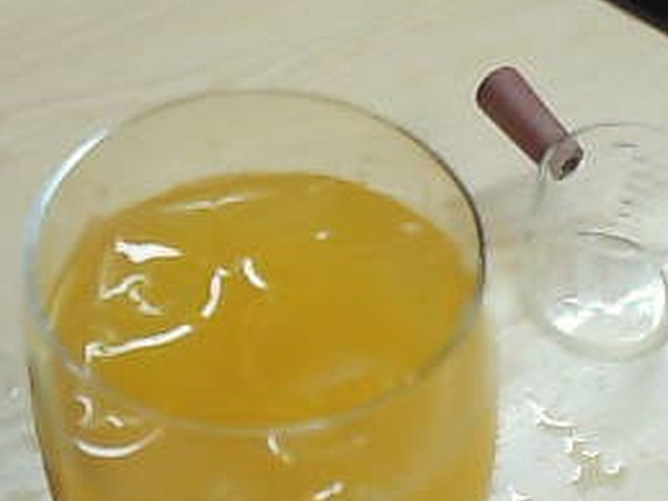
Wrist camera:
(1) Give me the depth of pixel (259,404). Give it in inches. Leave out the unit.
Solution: 6.8
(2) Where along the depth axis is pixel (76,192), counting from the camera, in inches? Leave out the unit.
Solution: 7.3
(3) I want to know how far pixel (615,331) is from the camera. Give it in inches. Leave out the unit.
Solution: 16.0
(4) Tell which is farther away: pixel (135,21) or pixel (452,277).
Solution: pixel (135,21)
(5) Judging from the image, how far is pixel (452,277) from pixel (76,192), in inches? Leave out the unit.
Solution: 2.3
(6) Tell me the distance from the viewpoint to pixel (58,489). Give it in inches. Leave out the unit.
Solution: 7.3
